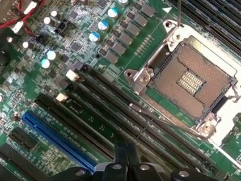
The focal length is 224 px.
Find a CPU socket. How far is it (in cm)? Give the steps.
Position in the image: (193, 80)
Edges: (175, 105), (221, 47)
Size in pixels = sqrt((221 - 175)^2 + (105 - 47)^2) = 74 px
True size: about 6.6 cm
Distance = focal length * true size / size in pixels = 224 * 6.6 / 74 = 20.0 cm
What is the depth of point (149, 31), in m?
0.20
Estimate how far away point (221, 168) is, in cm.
20.2
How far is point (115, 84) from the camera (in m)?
0.20
